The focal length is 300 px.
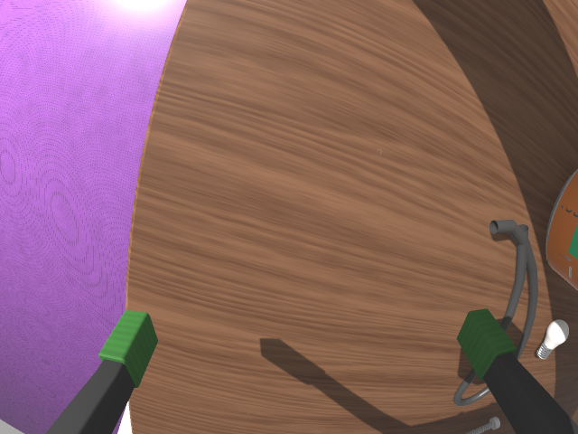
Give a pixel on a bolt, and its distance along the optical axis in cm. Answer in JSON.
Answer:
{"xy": [491, 424], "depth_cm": 22.0}

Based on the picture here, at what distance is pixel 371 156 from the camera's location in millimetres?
104

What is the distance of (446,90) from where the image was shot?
3.72 inches

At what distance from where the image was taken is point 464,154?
105 mm

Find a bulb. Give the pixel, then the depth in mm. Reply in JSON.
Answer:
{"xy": [554, 337], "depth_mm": 151}

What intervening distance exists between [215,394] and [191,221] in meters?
0.116

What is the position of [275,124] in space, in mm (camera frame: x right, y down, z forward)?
(-5, -31, 97)

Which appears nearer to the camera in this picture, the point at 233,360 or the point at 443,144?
the point at 443,144

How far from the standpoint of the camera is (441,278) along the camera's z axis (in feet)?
0.425

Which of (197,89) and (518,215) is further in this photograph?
(518,215)

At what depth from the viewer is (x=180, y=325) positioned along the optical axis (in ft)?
0.427

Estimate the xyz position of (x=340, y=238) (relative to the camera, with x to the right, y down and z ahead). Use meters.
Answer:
(0.020, 0.008, 0.116)

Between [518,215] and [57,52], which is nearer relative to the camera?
[518,215]

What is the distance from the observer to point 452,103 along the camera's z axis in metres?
0.096

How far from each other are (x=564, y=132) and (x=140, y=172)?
19.8 centimetres

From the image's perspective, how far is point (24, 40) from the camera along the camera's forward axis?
69.3cm

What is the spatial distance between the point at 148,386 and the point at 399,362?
15.5 centimetres

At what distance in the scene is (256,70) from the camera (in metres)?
0.089

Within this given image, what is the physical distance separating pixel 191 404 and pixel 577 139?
0.280m
